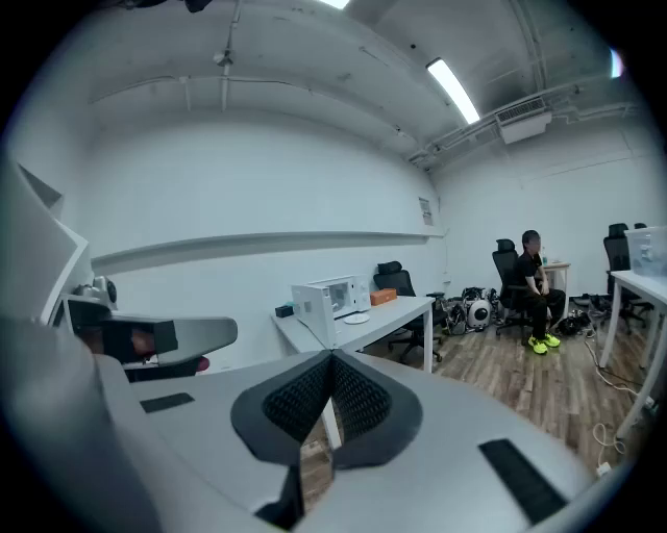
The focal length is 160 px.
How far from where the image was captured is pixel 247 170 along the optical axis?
47.69 inches

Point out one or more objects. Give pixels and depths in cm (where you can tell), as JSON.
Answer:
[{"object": "microwave", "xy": [331, 299]}, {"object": "plate", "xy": [355, 318], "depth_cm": 90.5}]

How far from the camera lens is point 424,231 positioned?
2561mm

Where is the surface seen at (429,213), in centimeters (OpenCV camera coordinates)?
(189.7, -112.2, 273.4)

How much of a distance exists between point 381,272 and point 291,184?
1489mm

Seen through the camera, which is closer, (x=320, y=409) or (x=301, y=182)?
(x=320, y=409)

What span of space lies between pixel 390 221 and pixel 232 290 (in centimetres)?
208.2

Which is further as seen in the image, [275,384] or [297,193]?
[297,193]

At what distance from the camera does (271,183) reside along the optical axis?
1328mm

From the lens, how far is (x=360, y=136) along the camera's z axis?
1.98m

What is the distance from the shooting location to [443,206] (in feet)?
9.47

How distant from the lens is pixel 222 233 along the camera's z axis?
1.10m

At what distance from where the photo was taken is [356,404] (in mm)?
74

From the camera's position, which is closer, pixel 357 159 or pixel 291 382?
pixel 291 382

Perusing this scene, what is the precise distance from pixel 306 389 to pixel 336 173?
2041 mm

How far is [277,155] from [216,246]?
108.8cm

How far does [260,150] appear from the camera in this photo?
126.7cm

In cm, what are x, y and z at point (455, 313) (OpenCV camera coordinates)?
(160.2, 57.0, 172.7)
